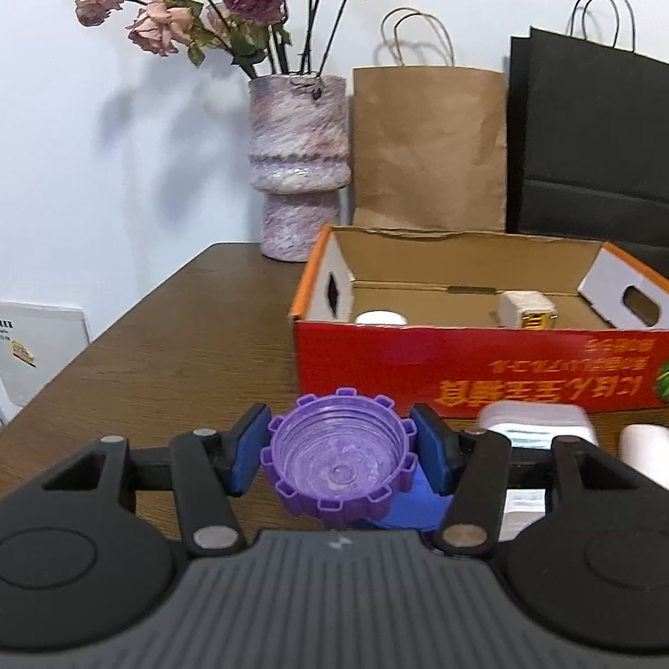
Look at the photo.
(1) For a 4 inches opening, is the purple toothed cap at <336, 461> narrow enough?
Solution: yes
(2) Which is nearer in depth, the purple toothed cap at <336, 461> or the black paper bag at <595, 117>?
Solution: the purple toothed cap
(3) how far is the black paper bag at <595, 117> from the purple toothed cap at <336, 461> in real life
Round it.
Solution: 53 centimeters
